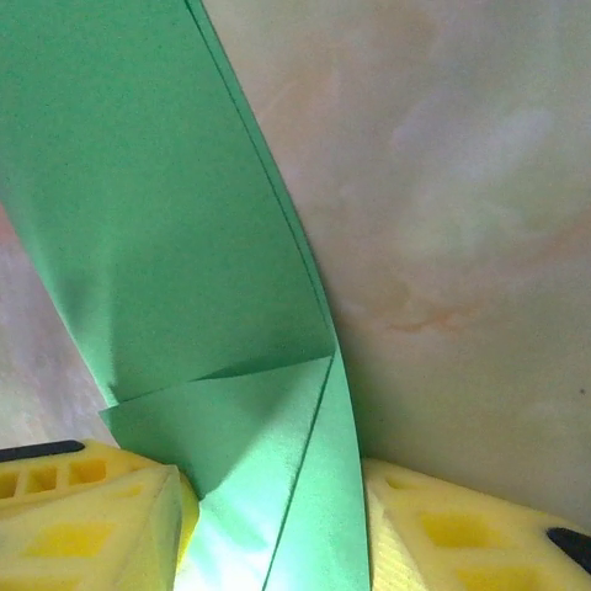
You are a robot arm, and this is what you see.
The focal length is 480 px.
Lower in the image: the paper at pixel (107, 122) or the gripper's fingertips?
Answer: The gripper's fingertips
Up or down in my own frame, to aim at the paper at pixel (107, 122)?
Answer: up
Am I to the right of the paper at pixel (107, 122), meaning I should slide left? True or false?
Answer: True
